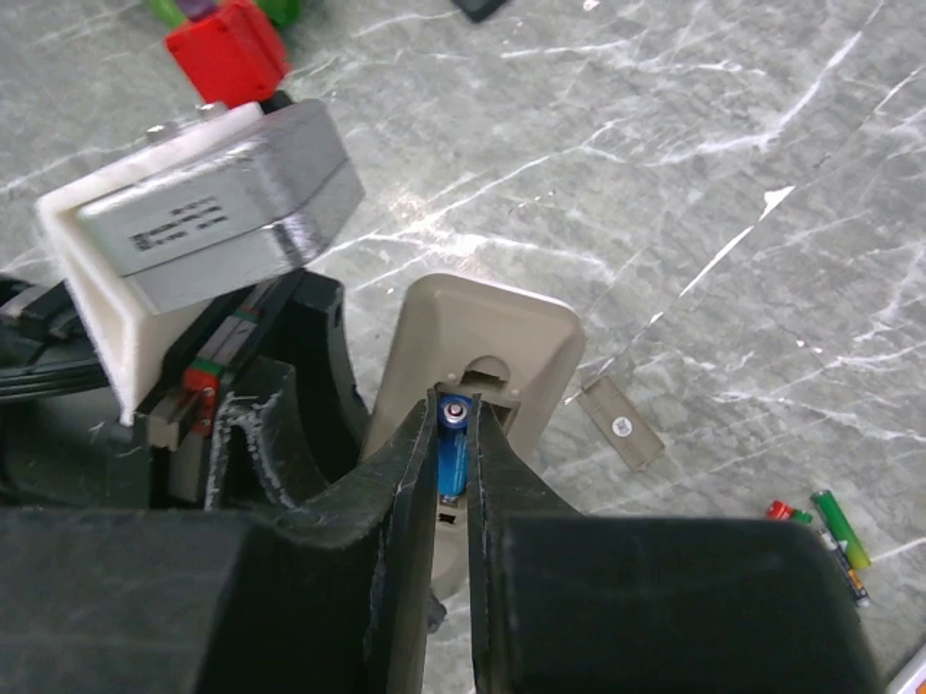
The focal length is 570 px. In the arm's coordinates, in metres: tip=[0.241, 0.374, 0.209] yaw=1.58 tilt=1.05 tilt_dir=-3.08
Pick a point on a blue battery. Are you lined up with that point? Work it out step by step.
Blue battery: pixel (455, 405)
Spot straight below the gripper: (499, 430)
Error right in the image ~ 0.001 m
Error up in the image ~ 0.002 m
Image right, in the arm's axes = (cos(yaw), sin(yaw)) = (cos(1.58), sin(1.58)) = (-0.009, 1.000)
Image up, in the arm's axes = (-sin(yaw), cos(yaw)) = (-1.000, -0.009)
Move = error right * image right + error up * image up = 0.001 * (-0.009, 1.000) + 0.002 * (-1.000, -0.009) = (-0.002, 0.001) m
Target = tip + move = (0.241, 0.374) + (-0.002, 0.001) = (0.239, 0.375) m
Length of the move = sqrt((-0.002)**2 + 0.001**2) = 0.002 m
Lined up (within 0.02 m)? 0.002 < 0.02, so yes
